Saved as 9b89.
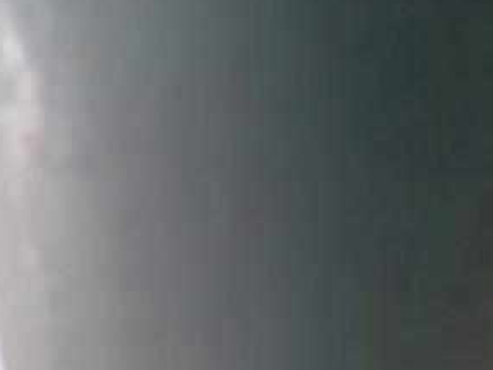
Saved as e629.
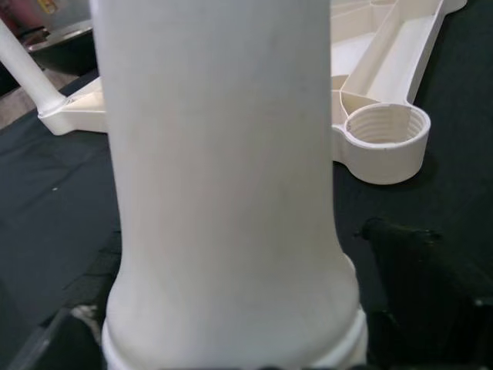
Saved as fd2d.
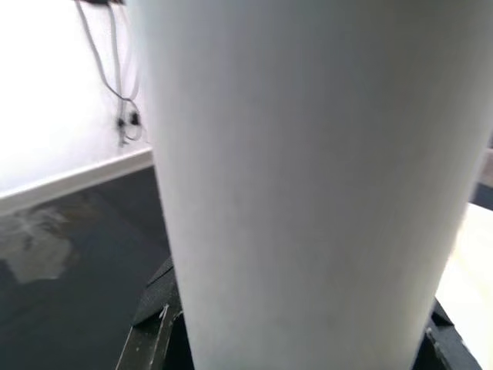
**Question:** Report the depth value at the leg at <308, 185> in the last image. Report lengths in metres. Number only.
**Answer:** 0.045

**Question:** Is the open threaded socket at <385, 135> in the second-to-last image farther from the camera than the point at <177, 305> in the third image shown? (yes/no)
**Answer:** Yes.

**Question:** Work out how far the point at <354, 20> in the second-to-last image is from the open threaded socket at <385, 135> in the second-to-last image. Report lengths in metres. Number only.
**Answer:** 0.271

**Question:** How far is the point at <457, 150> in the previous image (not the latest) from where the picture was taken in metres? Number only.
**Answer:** 0.225

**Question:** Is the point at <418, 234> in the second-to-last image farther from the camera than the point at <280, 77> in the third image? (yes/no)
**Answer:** Yes.

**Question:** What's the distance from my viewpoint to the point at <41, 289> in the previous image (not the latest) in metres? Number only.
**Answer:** 0.245

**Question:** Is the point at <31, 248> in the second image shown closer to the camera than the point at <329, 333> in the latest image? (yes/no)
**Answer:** No.

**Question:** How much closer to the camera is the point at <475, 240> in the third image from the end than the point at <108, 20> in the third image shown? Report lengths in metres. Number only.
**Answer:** 0.629

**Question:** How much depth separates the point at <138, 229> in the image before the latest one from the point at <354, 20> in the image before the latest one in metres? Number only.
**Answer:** 0.356

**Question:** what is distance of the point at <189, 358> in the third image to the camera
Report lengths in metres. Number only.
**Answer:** 0.065

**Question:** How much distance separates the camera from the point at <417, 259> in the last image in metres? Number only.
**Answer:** 0.051

